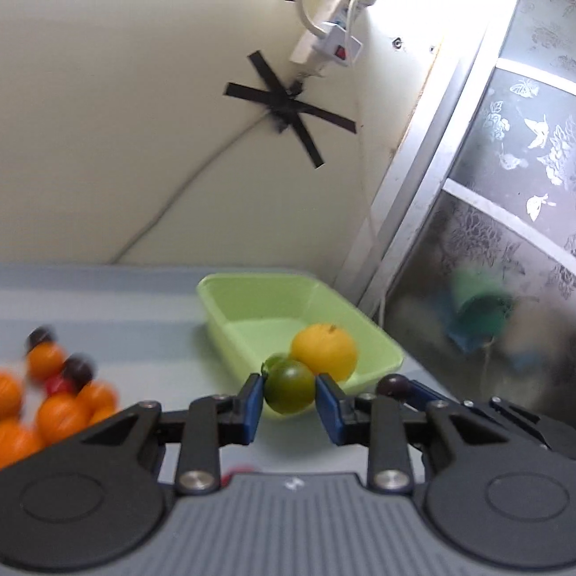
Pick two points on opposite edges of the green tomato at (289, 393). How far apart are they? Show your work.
Actual size ≈ 2.5 cm
Opposite edges: (289, 358), (289, 414)
Apparent size = 414 - 358 = 56 px
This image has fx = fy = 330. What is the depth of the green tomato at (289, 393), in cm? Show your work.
Depth = focal length × actual size / apparent size = 330 × 2.5 / 56 = 14.7 cm
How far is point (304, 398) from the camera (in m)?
0.141
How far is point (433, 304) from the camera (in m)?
0.559
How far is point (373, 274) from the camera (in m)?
0.642
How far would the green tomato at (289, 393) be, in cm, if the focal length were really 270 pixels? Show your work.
Depth = focal length × actual size / apparent size = 270 × 2.5 / 56 = 12.1 cm
